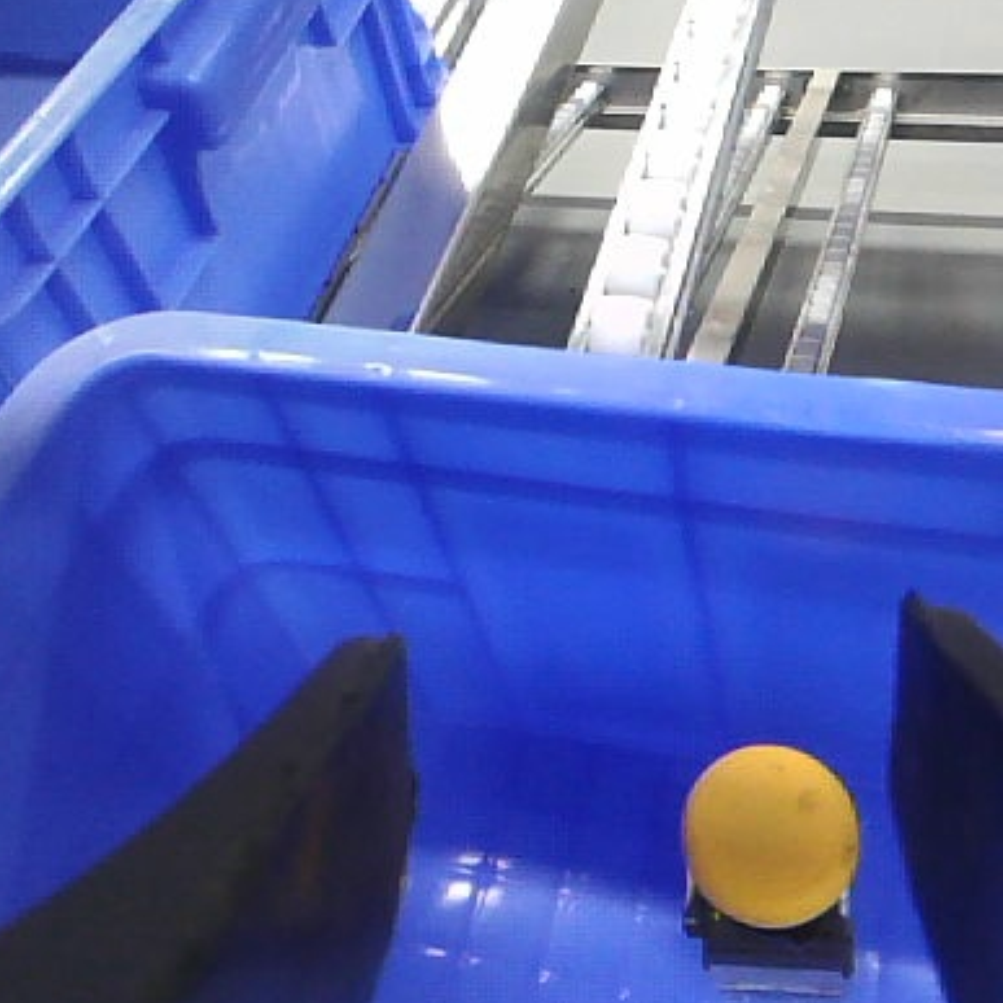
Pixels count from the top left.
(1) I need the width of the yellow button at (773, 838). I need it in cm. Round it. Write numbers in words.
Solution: four centimetres
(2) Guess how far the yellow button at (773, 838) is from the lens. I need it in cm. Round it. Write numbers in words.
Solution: twenty-seven centimetres
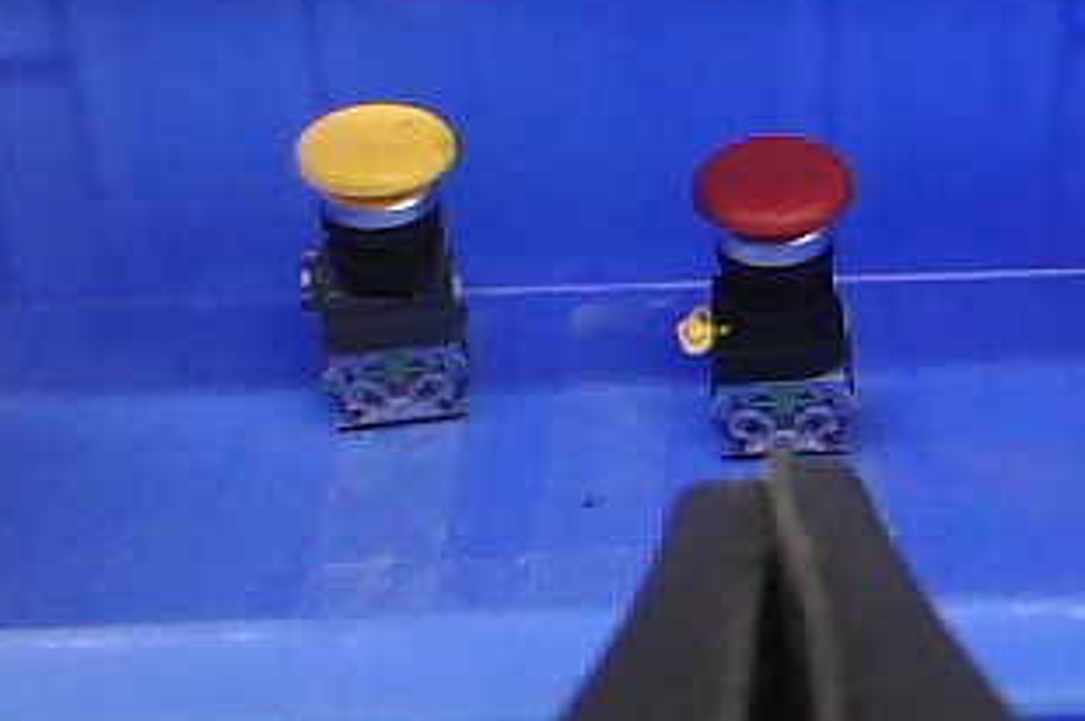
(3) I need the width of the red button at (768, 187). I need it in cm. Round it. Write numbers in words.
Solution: four centimetres
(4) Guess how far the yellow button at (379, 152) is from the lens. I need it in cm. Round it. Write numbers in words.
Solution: forty centimetres
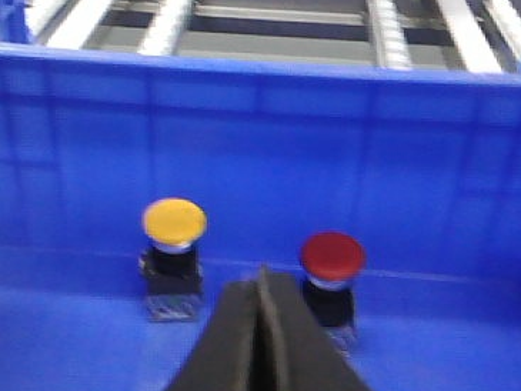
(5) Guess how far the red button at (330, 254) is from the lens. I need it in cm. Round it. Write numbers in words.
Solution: forty centimetres
